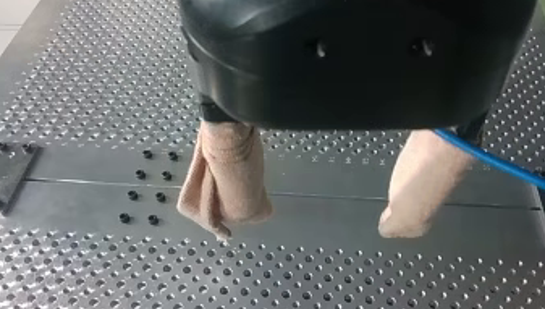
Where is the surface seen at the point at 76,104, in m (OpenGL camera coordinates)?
(-0.250, 0.064, -0.653)

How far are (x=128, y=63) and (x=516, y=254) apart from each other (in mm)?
546

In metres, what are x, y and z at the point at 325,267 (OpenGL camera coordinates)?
(0.053, -0.113, -0.485)

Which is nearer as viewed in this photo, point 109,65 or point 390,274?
point 390,274

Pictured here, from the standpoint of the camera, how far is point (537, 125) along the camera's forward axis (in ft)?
1.943

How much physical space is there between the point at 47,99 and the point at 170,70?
16.0 centimetres

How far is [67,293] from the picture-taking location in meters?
0.483

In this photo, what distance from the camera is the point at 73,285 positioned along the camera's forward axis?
0.484 metres

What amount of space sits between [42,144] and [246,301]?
0.324 m

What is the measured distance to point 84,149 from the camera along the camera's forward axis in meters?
0.598

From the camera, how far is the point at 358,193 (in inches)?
20.26

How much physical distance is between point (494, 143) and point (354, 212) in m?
0.205

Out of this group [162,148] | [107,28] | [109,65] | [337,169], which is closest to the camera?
[337,169]

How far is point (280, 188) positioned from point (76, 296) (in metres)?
0.225

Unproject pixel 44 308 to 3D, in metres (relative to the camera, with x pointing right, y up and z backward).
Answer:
(-0.213, -0.144, -0.470)

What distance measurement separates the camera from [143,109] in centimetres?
63.5

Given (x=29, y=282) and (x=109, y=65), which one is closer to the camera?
(x=29, y=282)

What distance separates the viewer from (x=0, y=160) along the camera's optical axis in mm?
589

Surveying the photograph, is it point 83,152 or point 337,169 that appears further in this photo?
point 83,152

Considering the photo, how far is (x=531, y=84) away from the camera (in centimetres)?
64.4

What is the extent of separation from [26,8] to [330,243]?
632 mm

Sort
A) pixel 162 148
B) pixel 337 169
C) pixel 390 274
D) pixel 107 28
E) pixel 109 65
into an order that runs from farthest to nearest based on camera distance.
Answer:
pixel 107 28
pixel 109 65
pixel 162 148
pixel 337 169
pixel 390 274

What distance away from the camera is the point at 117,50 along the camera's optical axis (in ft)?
2.377
